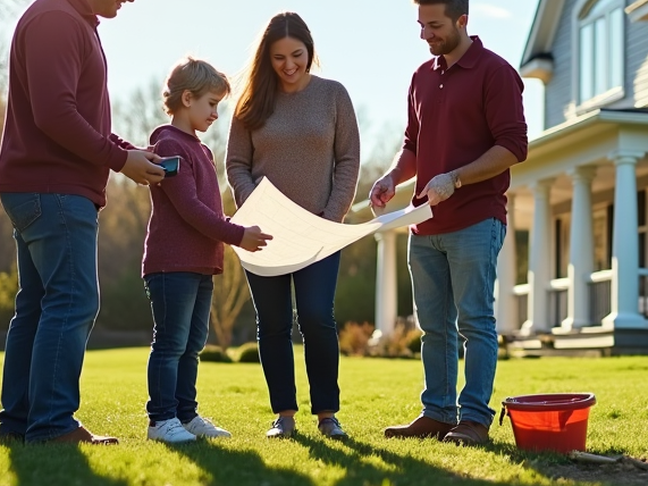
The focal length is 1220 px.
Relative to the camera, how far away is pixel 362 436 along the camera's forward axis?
640 centimetres

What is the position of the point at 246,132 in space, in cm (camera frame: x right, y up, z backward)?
(-40, 58, -645)

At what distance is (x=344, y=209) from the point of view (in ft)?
20.5

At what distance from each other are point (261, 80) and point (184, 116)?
0.44m

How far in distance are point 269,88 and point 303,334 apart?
1281mm

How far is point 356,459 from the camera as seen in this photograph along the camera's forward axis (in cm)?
511

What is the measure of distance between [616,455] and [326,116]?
2.24m

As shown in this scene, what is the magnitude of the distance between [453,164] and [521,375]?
7625mm

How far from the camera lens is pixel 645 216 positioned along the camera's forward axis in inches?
850

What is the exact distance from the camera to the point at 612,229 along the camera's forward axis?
74.3 ft

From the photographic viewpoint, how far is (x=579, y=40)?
2321 centimetres

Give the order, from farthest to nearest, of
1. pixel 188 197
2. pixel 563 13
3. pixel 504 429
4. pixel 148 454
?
pixel 563 13, pixel 504 429, pixel 188 197, pixel 148 454

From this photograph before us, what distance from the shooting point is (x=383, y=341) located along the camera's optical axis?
2413 cm

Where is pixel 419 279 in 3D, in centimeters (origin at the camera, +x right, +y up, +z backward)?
(51, -20, -650)

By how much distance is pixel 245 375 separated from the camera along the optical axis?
52.0ft

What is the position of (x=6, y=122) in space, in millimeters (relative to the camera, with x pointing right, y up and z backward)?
(-1483, 565, -5823)

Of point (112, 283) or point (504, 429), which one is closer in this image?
point (504, 429)

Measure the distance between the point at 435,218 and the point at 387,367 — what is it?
1156 cm

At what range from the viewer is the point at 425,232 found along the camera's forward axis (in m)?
6.38

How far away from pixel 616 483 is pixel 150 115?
43909 millimetres

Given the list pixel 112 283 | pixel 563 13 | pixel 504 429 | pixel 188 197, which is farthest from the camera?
pixel 112 283

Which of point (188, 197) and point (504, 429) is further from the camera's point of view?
point (504, 429)
